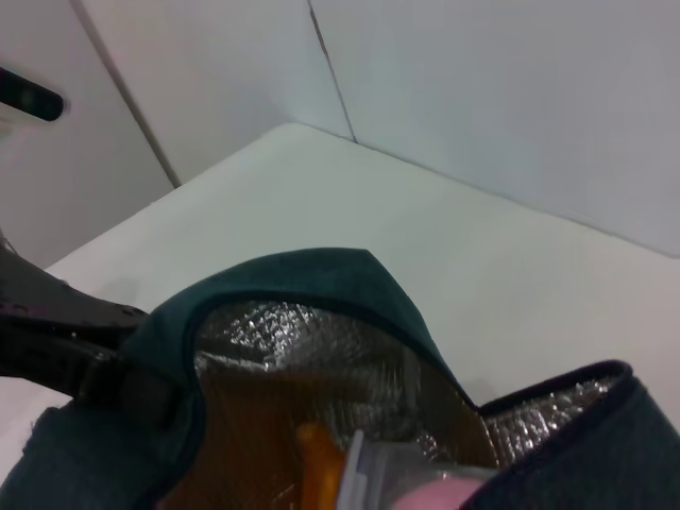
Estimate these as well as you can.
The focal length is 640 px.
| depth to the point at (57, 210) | 143.1 cm |
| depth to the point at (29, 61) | 124.9 cm |
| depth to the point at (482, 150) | 53.7 cm |
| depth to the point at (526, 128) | 48.2 cm |
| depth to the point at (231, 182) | 75.6 cm |
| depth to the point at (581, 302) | 45.1 cm |
